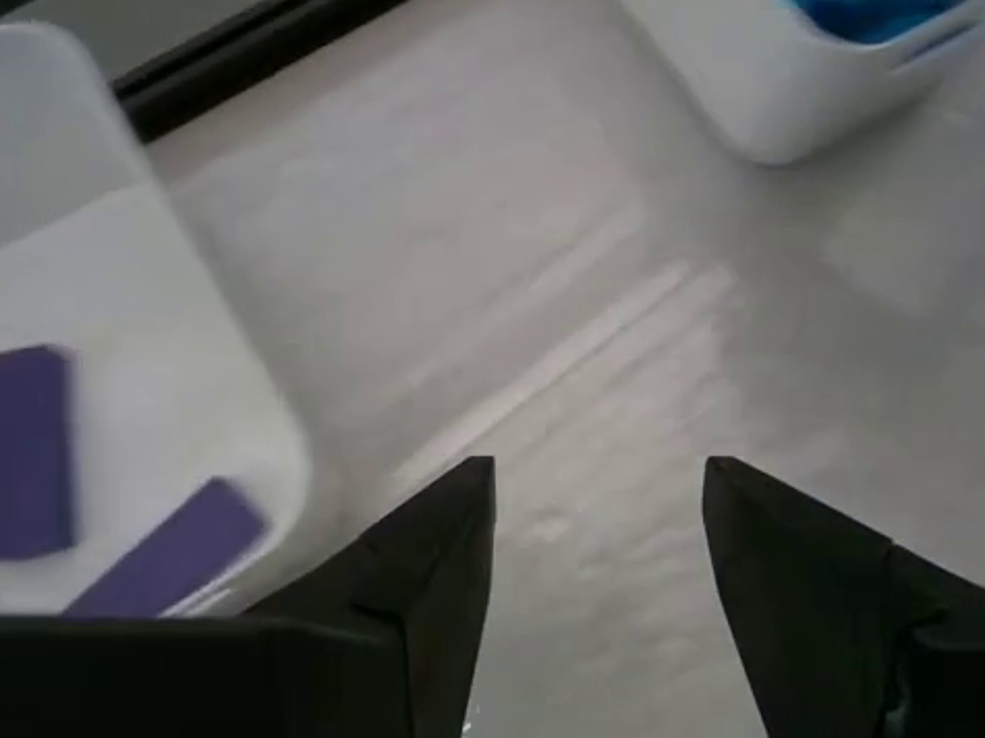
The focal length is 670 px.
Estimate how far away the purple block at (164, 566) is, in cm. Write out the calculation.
Real size ≈ 2.6 cm
Endpoints: (142, 542), (188, 593)
Size in the image = sqrt((188 - 142)^2 + (593 - 542)^2) = 69 px
Distance from the camera = focal length * real size / size in the image = 670 * 2.6 / 69 = 25.2 cm
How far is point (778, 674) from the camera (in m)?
0.079
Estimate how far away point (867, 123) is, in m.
0.301
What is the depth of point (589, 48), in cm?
31.7
